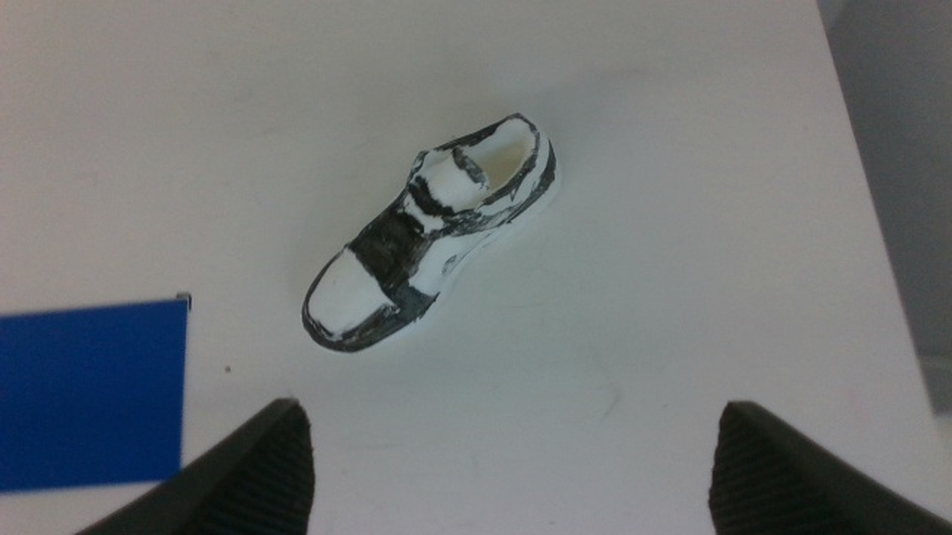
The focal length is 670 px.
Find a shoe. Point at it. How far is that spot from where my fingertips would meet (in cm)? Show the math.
Where the fingertips would meet: at (507, 452), depth ≈ 11.9 cm
Shoe: at (432, 231), depth ≈ 32.5 cm
Ahead = object depth - fingertip depth = 32.5 - 11.9 = 20.6 cm
Right of the fingertips ≈ -2.4 cm
Down from the fingertips ≈ -5.2 cm
Total distance = √(ahead² + right² + down²) = √(20.6² + (-2.4)² + (-5.2)²) = 21.4 cm
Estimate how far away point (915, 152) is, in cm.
45.6
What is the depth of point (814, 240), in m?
0.36
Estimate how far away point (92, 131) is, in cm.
44.6
